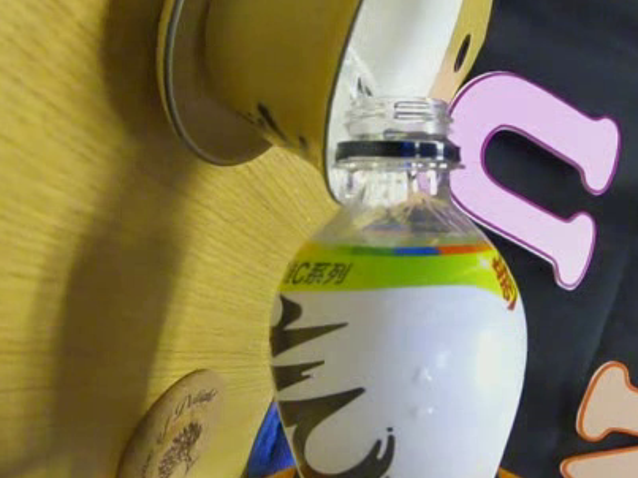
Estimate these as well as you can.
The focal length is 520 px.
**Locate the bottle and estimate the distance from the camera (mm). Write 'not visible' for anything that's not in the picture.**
401,382, 103mm

